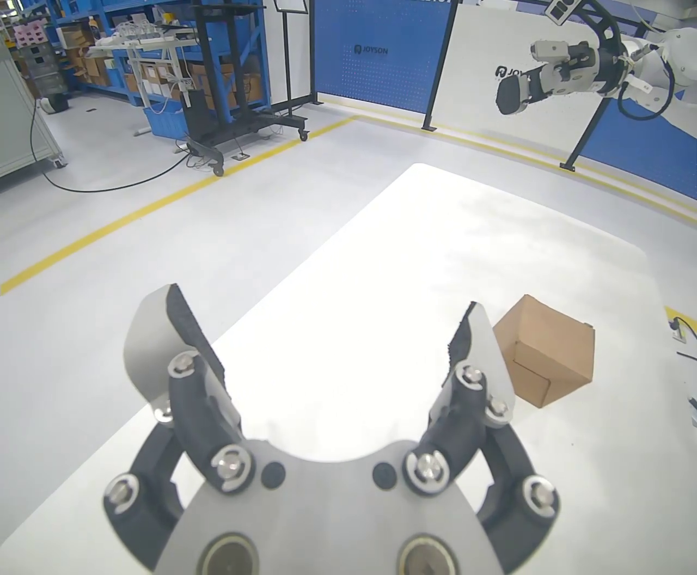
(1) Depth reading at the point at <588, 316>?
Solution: ~40 cm
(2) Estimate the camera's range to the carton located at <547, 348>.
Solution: ~26 cm
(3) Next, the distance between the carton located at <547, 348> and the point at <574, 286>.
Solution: ~29 cm
